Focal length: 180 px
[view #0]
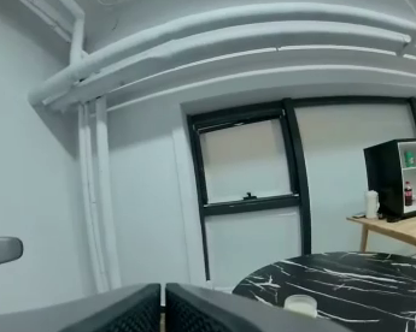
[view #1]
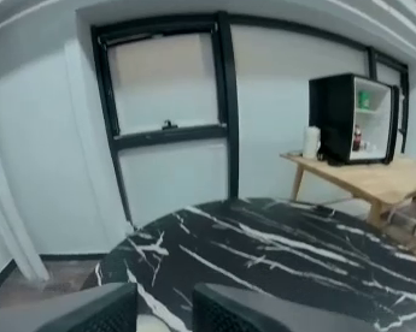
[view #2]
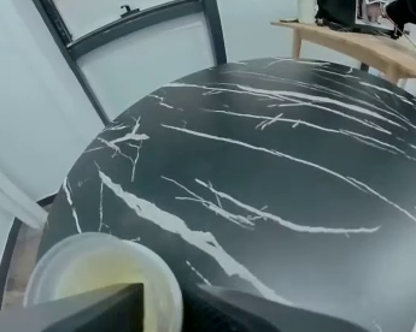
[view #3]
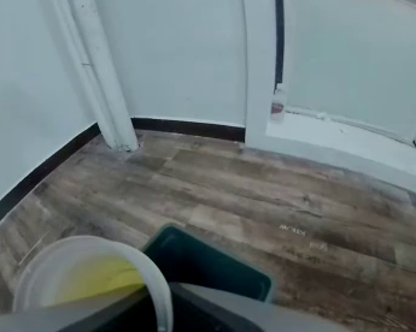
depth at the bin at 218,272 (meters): 0.25
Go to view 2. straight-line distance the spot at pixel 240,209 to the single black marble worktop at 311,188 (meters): 0.08
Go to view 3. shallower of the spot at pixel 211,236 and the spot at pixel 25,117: spot at pixel 211,236
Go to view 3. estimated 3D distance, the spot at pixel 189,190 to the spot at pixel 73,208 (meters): 0.52
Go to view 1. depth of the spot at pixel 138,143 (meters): 1.28
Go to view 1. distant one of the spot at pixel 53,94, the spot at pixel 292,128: spot at pixel 292,128
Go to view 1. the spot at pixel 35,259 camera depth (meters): 0.81
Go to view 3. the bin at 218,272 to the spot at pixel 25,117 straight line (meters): 1.19
